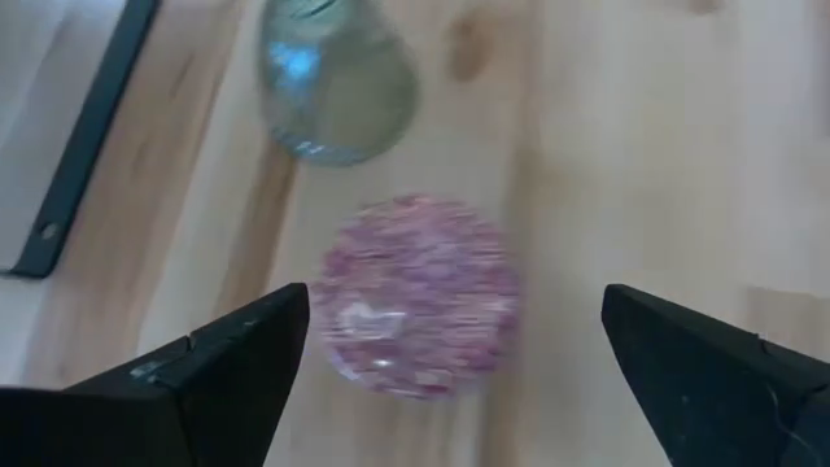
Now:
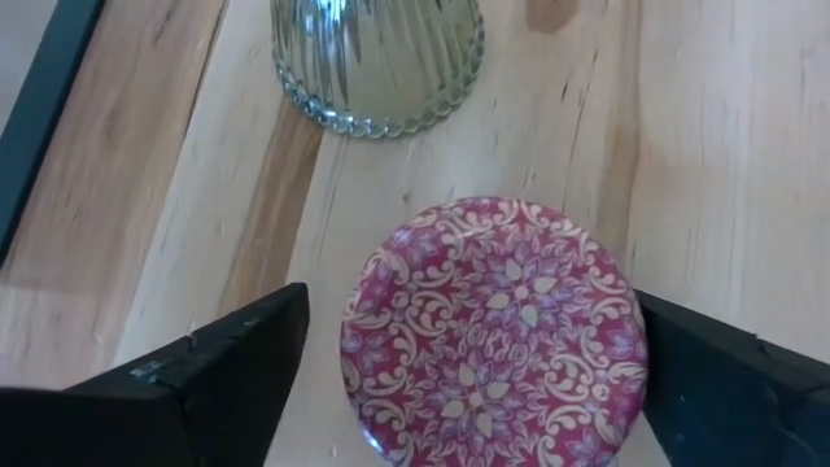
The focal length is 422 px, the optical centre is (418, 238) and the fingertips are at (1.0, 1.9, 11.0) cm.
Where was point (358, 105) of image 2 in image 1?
[325, 139]
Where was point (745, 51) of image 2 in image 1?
[611, 90]
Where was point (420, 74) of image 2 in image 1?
[369, 116]
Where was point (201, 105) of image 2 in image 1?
[207, 144]
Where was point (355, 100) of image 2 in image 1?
[323, 135]
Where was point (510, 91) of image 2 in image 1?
[439, 125]
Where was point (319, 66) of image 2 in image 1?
[295, 111]
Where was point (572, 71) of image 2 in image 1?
[484, 109]
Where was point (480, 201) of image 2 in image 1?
[412, 198]
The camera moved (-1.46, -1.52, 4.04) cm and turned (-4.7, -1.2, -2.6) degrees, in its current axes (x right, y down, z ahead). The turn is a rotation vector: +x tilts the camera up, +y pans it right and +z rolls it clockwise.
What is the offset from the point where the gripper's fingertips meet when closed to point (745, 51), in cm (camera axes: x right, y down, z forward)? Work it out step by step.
In image 1: (611, 90)
Lens distortion: small
With the camera's turn undone = (611, 90) rotated by (4.7, 1.2, 2.6) degrees = (636, 58)
Disparity in x = 636 - 745 = -109 px
Pixels from centre = 636 - 418 = 218 px
Depth = (focal length × move right - pixels from centre × move ahead) / disparity = (422 × (-1.46) - 218 × 4.04) / (-109) = (-616.12 - 880.72) / (-109) = -1496.84 / (-109) = 13.7 cm
Right of the camera ≈ 10.8 cm
Down from the camera ≈ -6.2 cm
From the fingertips = (right, down, depth) - fingertips = (10.8, -6.2, 13.7) - (1.0, 1.9, 11.0) = (9.8, -8.1, 2.7) cm
Between the fingers? no
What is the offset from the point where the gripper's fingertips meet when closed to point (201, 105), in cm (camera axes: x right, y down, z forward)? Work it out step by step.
In image 1: (207, 144)
Lens distortion: small, but the parallax is too slight for a reliable depth
Depth ≈ 13.6 cm
Right of the camera = (x - centre x) × depth / focal length = (201 - 418) × 13.6 / 422 = -7.0 cm
Down from the camera = (y - centre y) × depth / focal length = (105 - 238) × 13.6 / 422 = -4.3 cm
From the fingertips = (right, down, depth) - fingertips = (-7.0, -4.3, 13.6) - (1.0, 1.9, 11.0) = (-8.0, -6.2, 2.6) cm
Between the fingers? no
